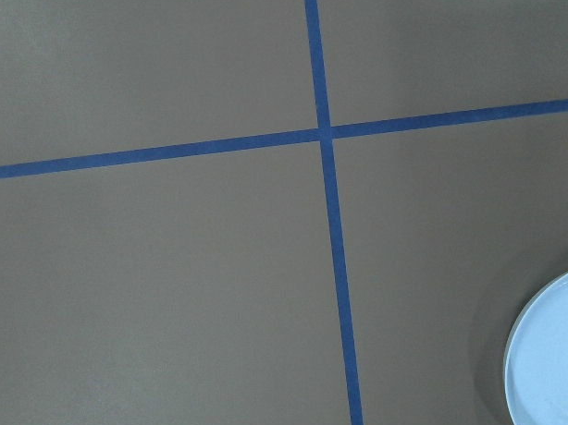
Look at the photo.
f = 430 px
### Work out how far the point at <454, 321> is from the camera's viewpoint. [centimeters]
34.3

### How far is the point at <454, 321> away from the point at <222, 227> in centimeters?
20.0

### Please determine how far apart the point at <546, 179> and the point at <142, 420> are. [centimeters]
37.7

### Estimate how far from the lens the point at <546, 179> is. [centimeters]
33.8

